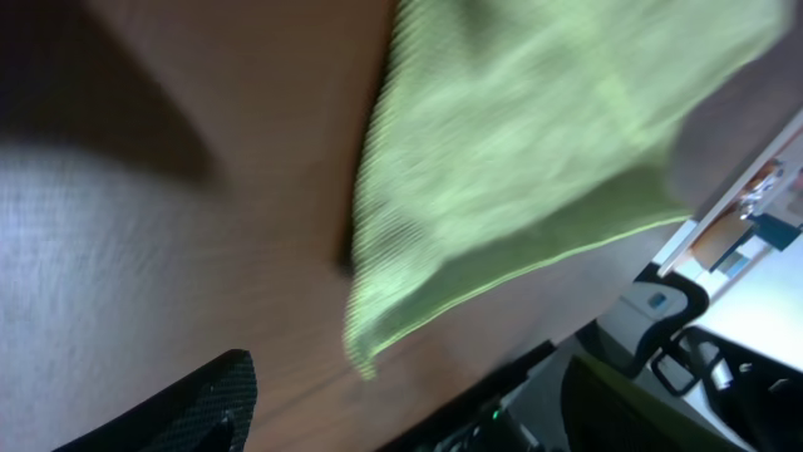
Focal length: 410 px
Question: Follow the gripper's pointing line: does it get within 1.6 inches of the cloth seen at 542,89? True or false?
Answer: False

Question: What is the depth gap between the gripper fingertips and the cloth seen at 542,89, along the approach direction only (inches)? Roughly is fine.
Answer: 4

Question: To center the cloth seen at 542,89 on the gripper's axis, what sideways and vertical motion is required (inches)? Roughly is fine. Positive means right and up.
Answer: [2, 2]

